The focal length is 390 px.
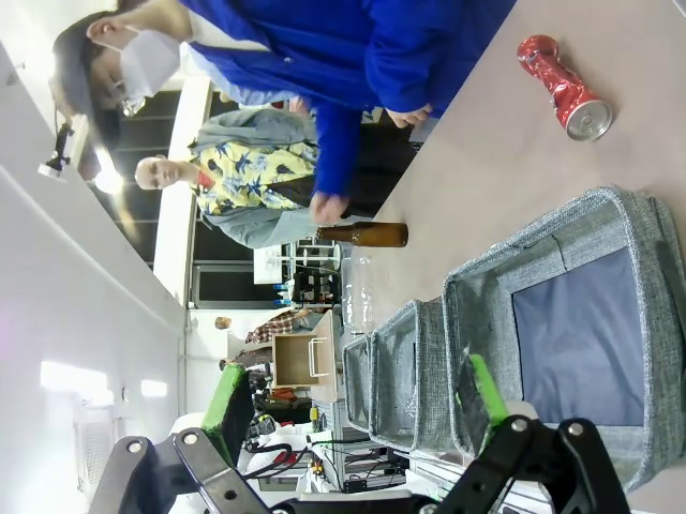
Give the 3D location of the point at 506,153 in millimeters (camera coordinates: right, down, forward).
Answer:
(215, -147, 467)

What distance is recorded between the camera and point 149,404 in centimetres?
363.2

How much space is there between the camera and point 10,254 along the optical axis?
157.1 centimetres

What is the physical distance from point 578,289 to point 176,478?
381mm

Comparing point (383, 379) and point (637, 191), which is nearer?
point (637, 191)

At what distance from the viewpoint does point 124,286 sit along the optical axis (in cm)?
332.5

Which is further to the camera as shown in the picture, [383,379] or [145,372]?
[145,372]

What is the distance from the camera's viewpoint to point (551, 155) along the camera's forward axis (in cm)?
38.4

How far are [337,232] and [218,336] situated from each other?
5.00 m

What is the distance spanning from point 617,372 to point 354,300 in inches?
39.96

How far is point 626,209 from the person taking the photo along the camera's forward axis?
0.21 metres

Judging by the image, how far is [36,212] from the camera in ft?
6.09

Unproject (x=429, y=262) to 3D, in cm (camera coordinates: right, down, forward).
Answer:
(16.2, -0.3, 71.9)

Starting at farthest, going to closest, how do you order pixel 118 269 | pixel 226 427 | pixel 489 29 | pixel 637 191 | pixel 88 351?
pixel 118 269 → pixel 88 351 → pixel 489 29 → pixel 637 191 → pixel 226 427

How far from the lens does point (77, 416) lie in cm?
212.8

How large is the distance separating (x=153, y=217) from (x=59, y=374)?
3.66 metres

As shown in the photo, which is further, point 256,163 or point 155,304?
point 155,304

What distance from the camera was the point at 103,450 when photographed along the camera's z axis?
7.802 ft

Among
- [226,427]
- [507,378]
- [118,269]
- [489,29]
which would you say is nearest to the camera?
[226,427]

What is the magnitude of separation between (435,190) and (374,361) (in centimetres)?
36.3

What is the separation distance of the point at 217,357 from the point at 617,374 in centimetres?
552.1

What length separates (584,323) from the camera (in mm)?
331

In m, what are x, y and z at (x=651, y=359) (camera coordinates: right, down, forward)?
(0.195, 0.060, 0.186)
